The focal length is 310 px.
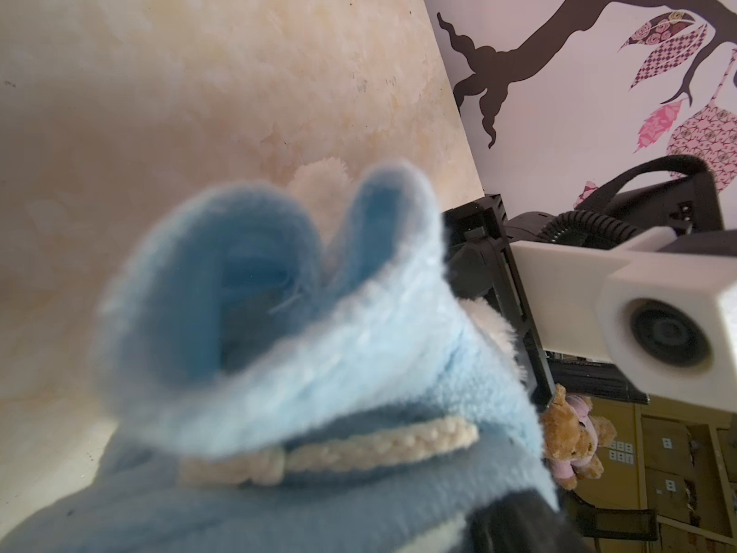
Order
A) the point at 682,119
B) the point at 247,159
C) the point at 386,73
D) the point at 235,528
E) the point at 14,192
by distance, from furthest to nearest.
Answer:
the point at 682,119
the point at 386,73
the point at 247,159
the point at 14,192
the point at 235,528

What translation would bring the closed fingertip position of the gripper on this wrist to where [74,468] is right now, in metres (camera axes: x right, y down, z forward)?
(-0.154, 0.047, 0.070)

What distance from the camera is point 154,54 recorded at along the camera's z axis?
20.3 cm

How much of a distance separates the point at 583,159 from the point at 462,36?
0.312 metres

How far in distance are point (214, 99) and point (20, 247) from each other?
149 millimetres

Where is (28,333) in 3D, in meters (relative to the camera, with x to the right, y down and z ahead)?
(-0.171, 0.026, 0.156)

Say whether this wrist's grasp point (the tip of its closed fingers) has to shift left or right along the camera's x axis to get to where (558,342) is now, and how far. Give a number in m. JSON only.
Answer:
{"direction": "right", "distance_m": 0.087}

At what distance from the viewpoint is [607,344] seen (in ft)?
0.331

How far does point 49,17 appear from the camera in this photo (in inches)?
6.53

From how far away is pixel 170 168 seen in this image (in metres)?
0.206

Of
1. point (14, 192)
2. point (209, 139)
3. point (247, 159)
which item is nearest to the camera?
point (14, 192)

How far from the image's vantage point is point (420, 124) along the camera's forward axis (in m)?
0.457

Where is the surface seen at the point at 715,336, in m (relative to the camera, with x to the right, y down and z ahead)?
(0.084, 0.013, 0.075)

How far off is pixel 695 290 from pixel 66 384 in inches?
10.24

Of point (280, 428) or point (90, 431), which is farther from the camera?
point (90, 431)

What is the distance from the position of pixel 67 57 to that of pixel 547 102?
64.9 cm

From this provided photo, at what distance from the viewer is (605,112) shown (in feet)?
1.686

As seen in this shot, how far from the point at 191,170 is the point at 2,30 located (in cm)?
10.1

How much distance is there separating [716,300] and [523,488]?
62 millimetres

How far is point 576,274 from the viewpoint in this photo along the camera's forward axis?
4.71 inches

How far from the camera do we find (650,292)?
8.4 cm

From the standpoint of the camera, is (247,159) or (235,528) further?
(247,159)

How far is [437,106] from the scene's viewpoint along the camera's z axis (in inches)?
19.76

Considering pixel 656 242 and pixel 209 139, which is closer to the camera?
pixel 656 242

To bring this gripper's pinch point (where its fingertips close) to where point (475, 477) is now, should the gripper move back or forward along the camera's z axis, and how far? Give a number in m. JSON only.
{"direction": "back", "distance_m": 0.034}

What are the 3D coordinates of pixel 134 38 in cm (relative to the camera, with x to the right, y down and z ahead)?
(-15.3, -14.6, 19.5)

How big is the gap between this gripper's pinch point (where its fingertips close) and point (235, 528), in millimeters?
47
